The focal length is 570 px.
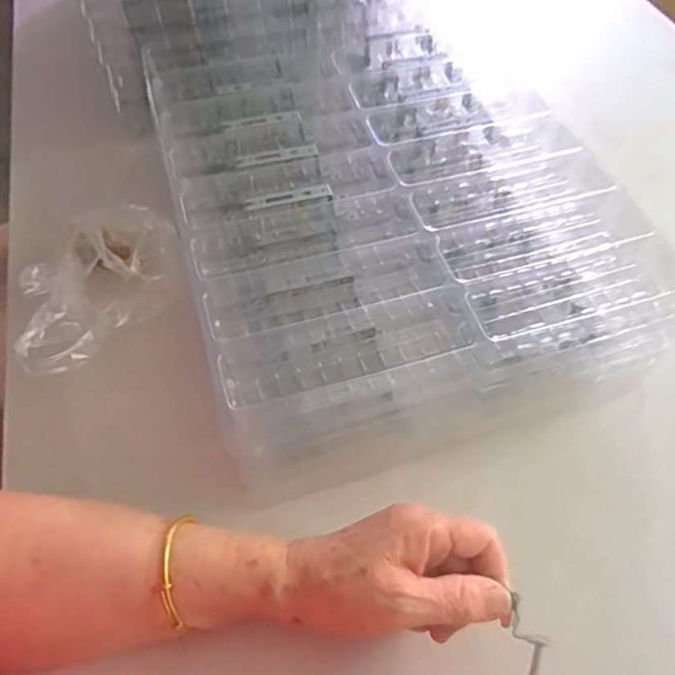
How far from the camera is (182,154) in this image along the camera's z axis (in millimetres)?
506

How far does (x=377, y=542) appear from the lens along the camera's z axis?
31.4cm

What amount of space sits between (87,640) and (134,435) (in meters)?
0.173

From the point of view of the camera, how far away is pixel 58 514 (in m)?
0.345

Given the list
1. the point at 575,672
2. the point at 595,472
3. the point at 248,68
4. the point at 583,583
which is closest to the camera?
the point at 575,672

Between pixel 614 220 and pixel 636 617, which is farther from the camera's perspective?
pixel 614 220

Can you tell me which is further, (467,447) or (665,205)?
(665,205)

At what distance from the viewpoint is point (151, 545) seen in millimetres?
339

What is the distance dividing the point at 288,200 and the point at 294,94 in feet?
0.486

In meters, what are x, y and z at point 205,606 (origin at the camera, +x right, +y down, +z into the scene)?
(-0.077, 0.157, 0.329)

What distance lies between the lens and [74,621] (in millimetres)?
325

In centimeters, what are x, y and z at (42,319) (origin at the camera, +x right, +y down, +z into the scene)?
(-22.5, -1.3, 44.7)

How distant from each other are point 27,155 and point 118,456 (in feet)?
1.357

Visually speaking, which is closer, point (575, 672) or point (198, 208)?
point (575, 672)

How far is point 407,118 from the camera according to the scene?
54.1cm

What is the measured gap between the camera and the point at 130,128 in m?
0.669

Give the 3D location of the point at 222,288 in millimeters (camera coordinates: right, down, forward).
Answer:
(-82, -35, 414)

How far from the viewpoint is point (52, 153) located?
2.259ft

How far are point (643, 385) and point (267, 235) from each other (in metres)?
0.335

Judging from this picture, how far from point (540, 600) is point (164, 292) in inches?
14.60

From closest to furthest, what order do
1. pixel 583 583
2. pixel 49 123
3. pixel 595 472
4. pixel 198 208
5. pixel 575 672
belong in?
pixel 575 672
pixel 583 583
pixel 595 472
pixel 198 208
pixel 49 123

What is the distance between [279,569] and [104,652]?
120 millimetres

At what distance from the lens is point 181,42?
1.952 ft
